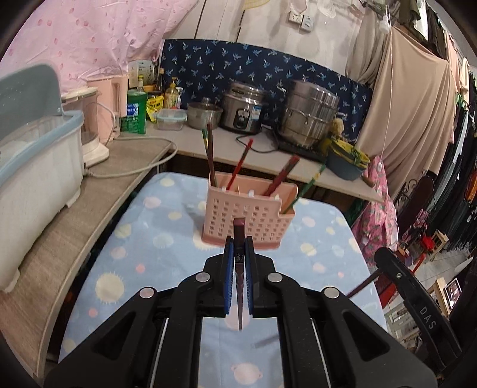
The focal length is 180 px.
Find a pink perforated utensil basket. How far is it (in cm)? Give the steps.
Location: (267, 226)
Opposite edges: (206, 207), (292, 218)
Size in pixels = sqrt((292 - 206)**2 + (218 - 207)**2) = 87 px
Real size ~ 17.6 cm
Depth = focal length * real size / size in pixels = 180 * 17.6 / 87 = 36.4 cm
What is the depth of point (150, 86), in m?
0.851
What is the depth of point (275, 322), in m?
0.270
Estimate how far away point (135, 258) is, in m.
0.309
